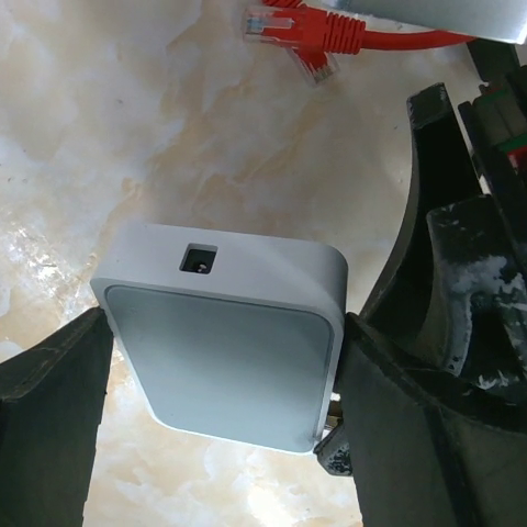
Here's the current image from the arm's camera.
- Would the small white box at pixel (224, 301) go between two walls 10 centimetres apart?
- Yep.
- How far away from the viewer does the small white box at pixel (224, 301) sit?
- About 12 centimetres from the camera.
